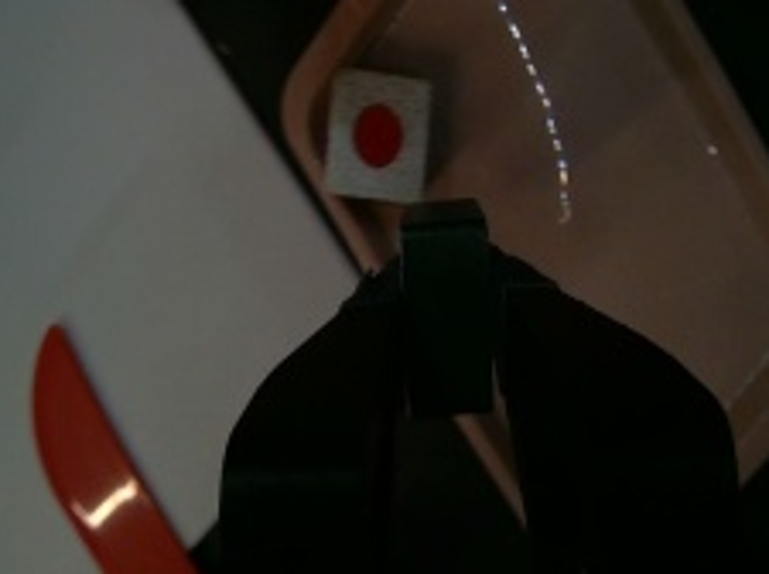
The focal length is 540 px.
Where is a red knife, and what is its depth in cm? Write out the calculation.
Pixel: (97, 480)
Endpoints: (72, 518), (141, 480)
Apparent span = sqrt((141 - 72)**2 + (518 - 480)**2) = 79 px
Actual span ~ 3.6 cm
Depth = focal length * actual span / apparent span = 540 * 3.6 / 79 = 24.6 cm
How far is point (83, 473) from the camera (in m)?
0.242
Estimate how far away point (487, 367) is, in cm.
12.4
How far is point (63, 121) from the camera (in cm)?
23.2
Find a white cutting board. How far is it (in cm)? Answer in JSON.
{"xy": [131, 199], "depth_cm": 23.3}
